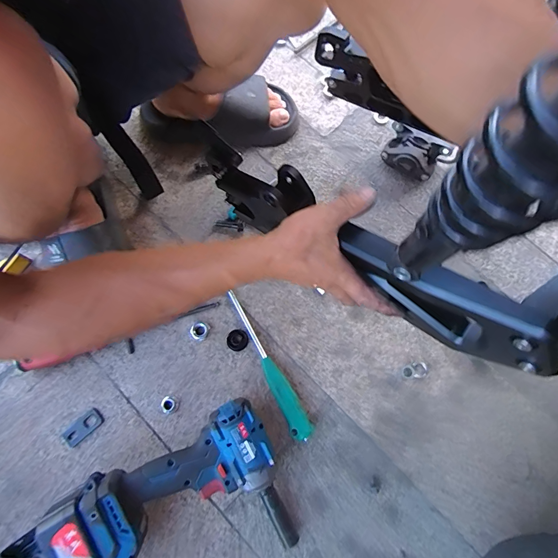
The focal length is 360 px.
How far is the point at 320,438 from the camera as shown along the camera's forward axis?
49.0cm

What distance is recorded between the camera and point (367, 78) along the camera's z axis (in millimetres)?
470

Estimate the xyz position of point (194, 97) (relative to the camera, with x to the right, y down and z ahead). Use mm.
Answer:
(-127, -273, 543)

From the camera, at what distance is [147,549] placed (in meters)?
0.455

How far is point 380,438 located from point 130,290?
38.3 cm

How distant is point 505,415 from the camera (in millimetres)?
503

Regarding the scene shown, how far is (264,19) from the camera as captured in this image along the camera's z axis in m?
0.261

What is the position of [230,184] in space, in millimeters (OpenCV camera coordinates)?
(-56, -110, 420)

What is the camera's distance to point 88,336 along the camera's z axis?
281mm

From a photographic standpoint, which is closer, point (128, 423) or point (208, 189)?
point (128, 423)

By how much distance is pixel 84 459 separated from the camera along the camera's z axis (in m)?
0.487

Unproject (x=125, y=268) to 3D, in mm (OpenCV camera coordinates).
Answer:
(-129, -9, 304)

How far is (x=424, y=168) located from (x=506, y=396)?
35.6 centimetres

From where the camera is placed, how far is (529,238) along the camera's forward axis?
0.584 metres

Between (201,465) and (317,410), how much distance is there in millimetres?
165

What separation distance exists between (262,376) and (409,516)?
259mm

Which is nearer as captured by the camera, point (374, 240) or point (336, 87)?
point (374, 240)

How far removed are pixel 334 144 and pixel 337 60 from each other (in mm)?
153

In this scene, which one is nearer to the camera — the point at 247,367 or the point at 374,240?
the point at 374,240

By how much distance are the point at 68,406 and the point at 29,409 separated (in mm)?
55

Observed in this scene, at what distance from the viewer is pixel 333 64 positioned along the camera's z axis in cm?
49.3
